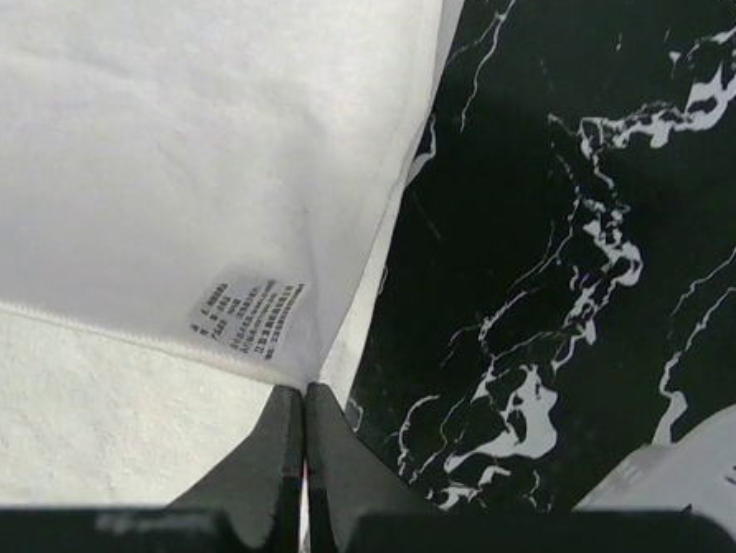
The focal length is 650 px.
Prompt: need distance the spot at (175,193) to the spot at (718,345)
Report lengths in centimeters. No need to be exact.
Response: 23 centimetres.

Prompt: Where along the depth axis is the spot at (672,354), counting from the camera in centimeters? No need to be exact.
Response: 28 centimetres.

Prompt: Does the spot at (373,467) appear deeper in the image than the spot at (32,293)?
Response: No.

Prompt: Measure the spot at (373,467) to the spot at (672,354), straight line. Report lengths in centimeters. No need to be exact.
Response: 22 centimetres.

Prompt: Need depth of the spot at (365,167) from the camera. Report lengths in centimeters. No need to be exact.
Response: 27 centimetres.

Prompt: I'd like to know the distance between the spot at (477,182) and the spot at (365,167). Report lengths in centimeters. No need to be exact.
Response: 5 centimetres.

Prompt: the camera and the spot at (477,182) less than 50 centimetres apart?
Response: Yes.

